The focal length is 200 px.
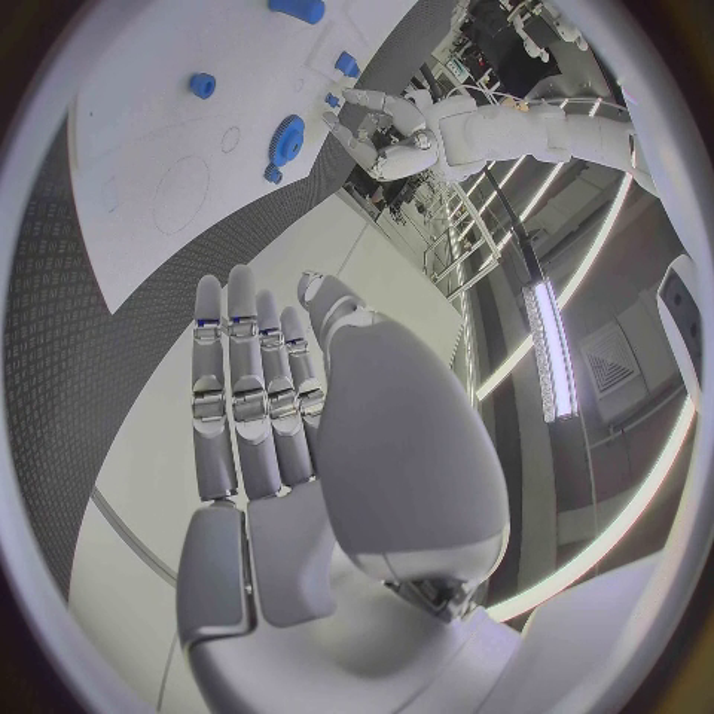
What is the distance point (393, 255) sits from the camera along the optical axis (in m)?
1.133

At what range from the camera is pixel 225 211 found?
19.6 cm

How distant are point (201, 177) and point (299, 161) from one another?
0.205 m

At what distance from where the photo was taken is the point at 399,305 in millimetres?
1159

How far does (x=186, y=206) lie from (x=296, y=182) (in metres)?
0.254

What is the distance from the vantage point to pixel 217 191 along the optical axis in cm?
15.9

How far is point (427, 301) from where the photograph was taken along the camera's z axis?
120.5cm

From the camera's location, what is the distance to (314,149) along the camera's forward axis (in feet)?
0.930

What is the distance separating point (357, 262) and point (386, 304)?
9.87 inches

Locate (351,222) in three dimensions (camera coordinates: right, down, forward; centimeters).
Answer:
(1.3, -59.3, 101.5)

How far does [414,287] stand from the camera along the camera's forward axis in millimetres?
1176

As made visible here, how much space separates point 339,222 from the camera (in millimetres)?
988

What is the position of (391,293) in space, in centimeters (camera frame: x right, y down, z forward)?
(25.0, -29.5, 114.2)

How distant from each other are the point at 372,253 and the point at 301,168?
33.63 inches

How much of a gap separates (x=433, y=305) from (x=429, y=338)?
174mm

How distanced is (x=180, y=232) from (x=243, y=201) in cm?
10.3

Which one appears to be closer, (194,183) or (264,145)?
(194,183)

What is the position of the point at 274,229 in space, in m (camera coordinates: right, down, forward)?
(-0.162, -0.219, 0.383)

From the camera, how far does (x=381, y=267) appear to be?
3.664 feet
